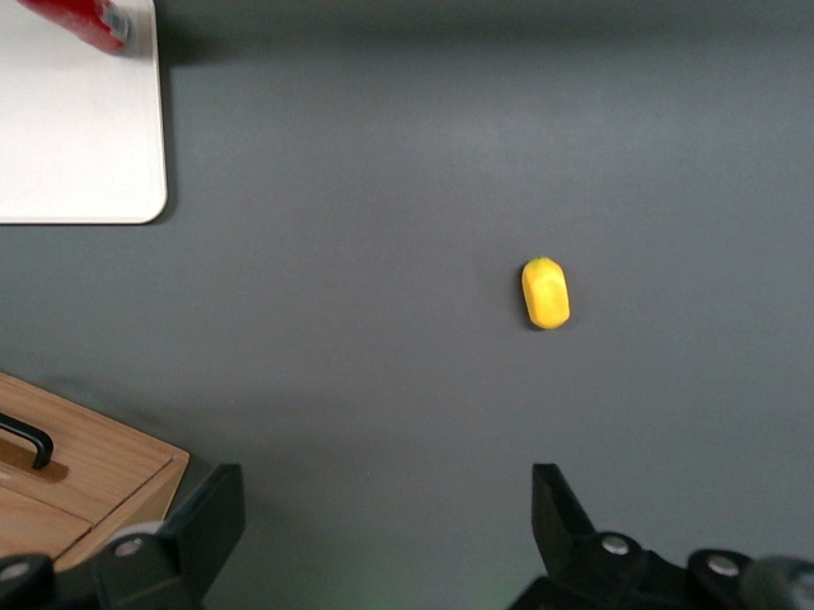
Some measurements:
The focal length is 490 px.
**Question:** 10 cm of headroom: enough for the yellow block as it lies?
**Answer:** Yes.

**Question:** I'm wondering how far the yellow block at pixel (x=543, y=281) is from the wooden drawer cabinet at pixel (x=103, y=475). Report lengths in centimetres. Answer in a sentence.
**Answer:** From the wooden drawer cabinet at pixel (x=103, y=475) to the yellow block at pixel (x=543, y=281) it is 51.2 cm.

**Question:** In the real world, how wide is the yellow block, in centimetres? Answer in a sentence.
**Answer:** The span of the yellow block from edge to edge is 4.7 cm.

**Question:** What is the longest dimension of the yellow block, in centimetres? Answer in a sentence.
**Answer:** End to end, the yellow block spans about 8.2 cm.

